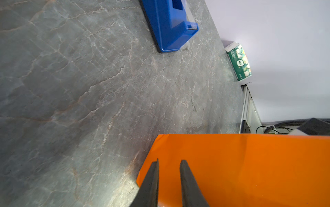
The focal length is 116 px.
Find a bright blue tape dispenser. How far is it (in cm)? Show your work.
Location: (169, 26)
Opposite edges: (151, 28), (186, 14)
Span in pixels = sqrt((186 - 151)^2 + (28 - 14)^2) = 38 px
Real span ≈ 6.5 cm
Distance from the camera = focal length * real span / span in pixels = 116 * 6.5 / 38 = 19.8 cm
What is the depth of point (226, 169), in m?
0.108
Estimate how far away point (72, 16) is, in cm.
14.2
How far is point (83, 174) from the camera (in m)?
0.125
